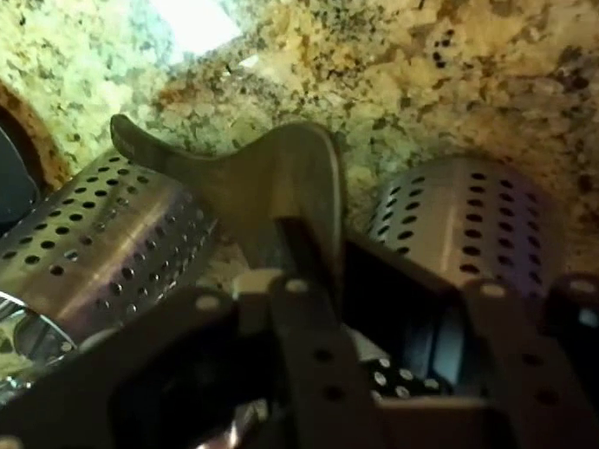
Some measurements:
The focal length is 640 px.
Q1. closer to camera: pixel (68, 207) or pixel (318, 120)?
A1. pixel (68, 207)

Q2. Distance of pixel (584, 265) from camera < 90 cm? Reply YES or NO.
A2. YES

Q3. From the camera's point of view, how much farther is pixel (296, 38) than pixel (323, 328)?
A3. 27.9 cm

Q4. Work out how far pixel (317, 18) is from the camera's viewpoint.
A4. 37.8 cm

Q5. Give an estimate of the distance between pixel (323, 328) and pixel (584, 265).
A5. 35.6 cm

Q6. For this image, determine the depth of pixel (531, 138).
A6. 38.4 cm

